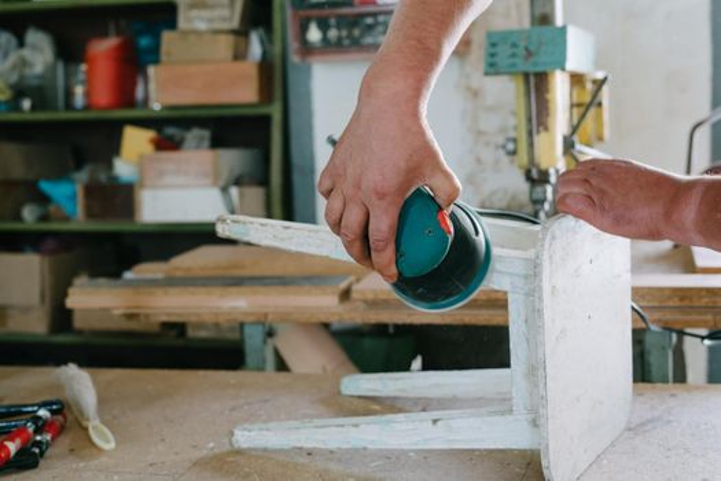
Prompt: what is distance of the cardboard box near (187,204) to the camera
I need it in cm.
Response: The cardboard box near (187,204) sits about 309.4 centimetres away.

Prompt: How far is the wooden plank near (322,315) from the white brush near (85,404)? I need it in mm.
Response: Roughly 491 millimetres.

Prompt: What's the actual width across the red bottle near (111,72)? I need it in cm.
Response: My estimate is 11.8 centimetres.

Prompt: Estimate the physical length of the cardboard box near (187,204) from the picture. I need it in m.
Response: 0.303 metres, roughly.

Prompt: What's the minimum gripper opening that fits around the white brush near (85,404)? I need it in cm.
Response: About 3.4 centimetres, judging by the image.

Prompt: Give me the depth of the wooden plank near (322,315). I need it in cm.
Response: Estimated at 208.4 centimetres.

